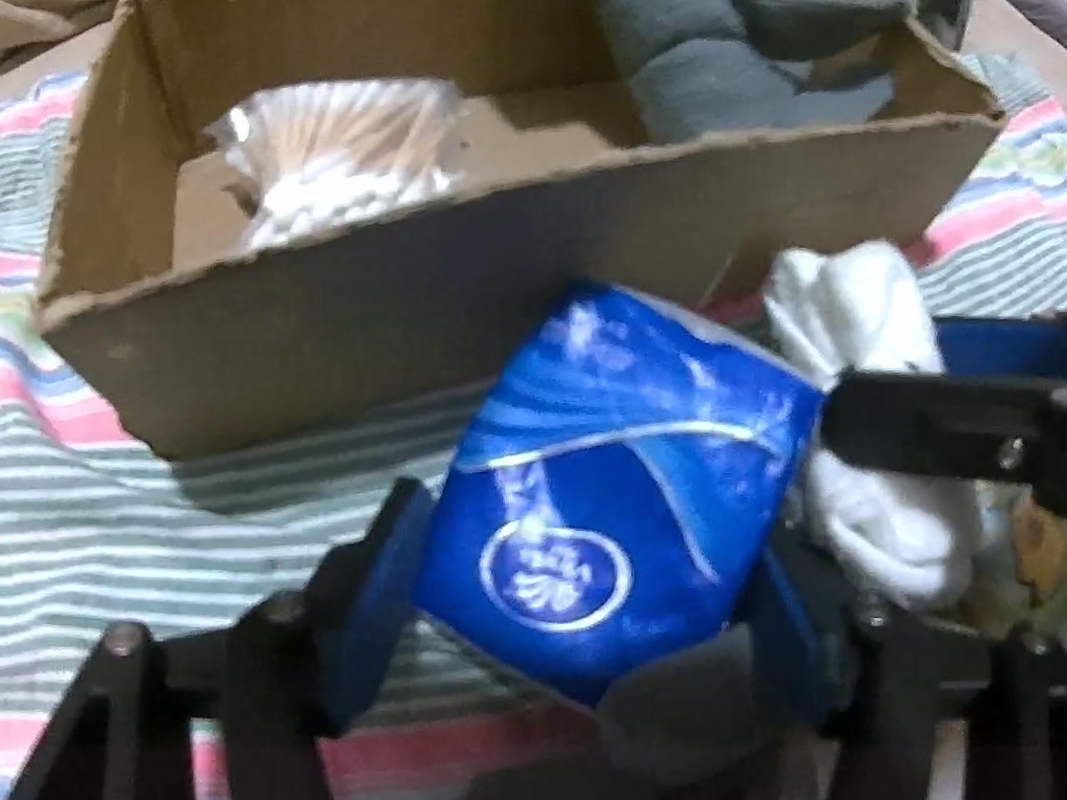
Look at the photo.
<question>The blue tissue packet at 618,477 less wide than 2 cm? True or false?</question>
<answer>False</answer>
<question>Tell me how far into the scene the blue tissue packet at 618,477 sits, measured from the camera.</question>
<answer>Roughly 9.6 cm</answer>
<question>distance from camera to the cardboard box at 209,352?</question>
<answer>Roughly 8.4 cm</answer>
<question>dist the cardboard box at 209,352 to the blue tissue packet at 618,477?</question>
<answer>Roughly 7.2 cm</answer>
